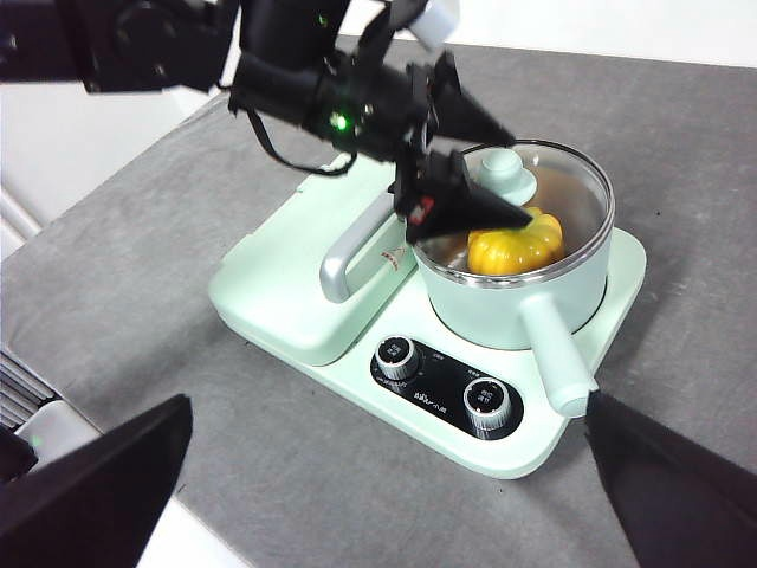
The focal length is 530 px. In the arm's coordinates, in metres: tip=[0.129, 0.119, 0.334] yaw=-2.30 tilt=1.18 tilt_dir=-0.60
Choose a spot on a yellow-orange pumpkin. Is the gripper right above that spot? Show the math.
Yellow-orange pumpkin: at (515, 247)
Spot straight below the gripper: below the image
Offset right in the image ≈ 0.046 m
Offset up in the image ≈ 0.262 m
Image right, in the arm's axes = (cos(yaw), sin(yaw)) = (cos(-2.30), sin(-2.30)) = (-0.666, -0.746)
Image up, in the arm's axes = (-sin(yaw), cos(yaw)) = (0.746, -0.666)
Move = offset right × image right + offset up × image up = 0.046 × (-0.666, -0.746) + 0.262 × (0.746, -0.666) = (0.165, -0.209) m
Target = tip + move = (0.129, 0.119) + (0.165, -0.209) = (0.294, -0.090) m
Distance to move = √(0.165² + (-0.209)²) = 0.266 m
Lined up (within 0.02 m)? 0.266 ≥ 0.02, so no
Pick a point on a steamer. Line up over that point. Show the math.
Steamer: at (509, 310)
Spot straight below the gripper: below the image
Offset right in the image ≈ 0.032 m
Offset up in the image ≈ 0.197 m
Image right, in the arm's axes = (cos(yaw), sin(yaw)) = (cos(-2.30), sin(-2.30)) = (-0.666, -0.746)
Image up, in the arm's axes = (-sin(yaw), cos(yaw)) = (0.746, -0.666)
Move = offset right × image right + offset up × image up = 0.032 × (-0.666, -0.746) + 0.197 × (0.746, -0.666) = (0.126, -0.155) m
Target = tip + move = (0.129, 0.119) + (0.126, -0.155) = (0.255, -0.036) m
Distance to move = √(0.126² + (-0.155)²) = 0.200 m
Lined up to begin with (within 0.02 m)? 0.200 ≥ 0.02, so no
